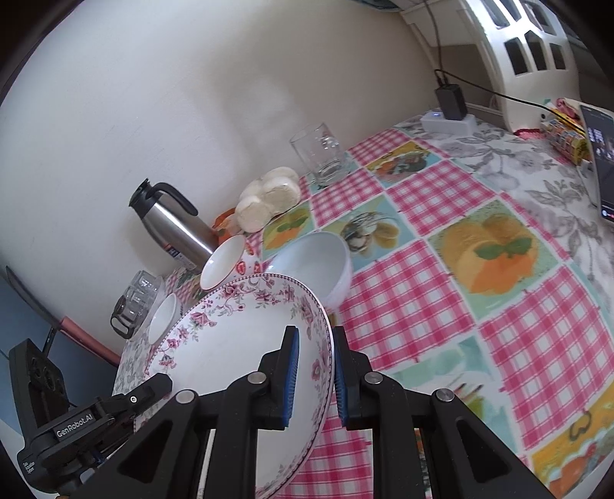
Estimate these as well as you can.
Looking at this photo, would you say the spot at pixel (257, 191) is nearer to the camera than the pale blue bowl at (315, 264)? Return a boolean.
False
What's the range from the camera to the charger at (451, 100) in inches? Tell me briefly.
10.9 in, roughly.
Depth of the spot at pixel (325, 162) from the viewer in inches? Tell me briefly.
Maybe 16.9 in.
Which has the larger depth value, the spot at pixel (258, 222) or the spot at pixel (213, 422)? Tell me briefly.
It's the spot at pixel (258, 222).
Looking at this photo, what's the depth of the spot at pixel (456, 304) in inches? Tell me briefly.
That's 7.3 in.
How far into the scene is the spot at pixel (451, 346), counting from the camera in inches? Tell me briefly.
I'd say 6.6 in.
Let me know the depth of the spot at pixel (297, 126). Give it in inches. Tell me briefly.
Close to 20.2 in.
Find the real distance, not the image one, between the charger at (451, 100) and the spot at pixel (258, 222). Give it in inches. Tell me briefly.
roughly 18.0 in
